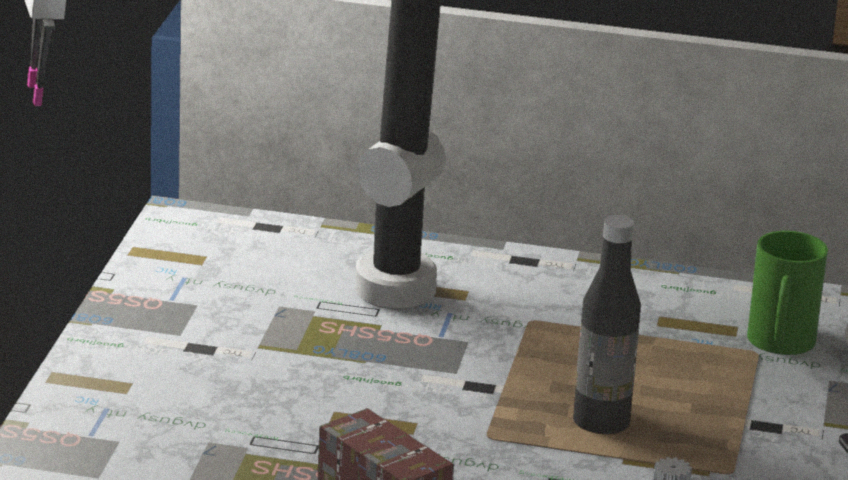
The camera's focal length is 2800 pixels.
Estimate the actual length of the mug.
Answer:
0.5 feet
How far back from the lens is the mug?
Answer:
9.9 feet
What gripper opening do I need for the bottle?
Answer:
0.2 feet
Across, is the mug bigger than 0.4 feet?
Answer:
no
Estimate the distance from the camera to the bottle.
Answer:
9.3 feet
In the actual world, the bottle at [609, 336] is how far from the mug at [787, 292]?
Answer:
0.9 feet
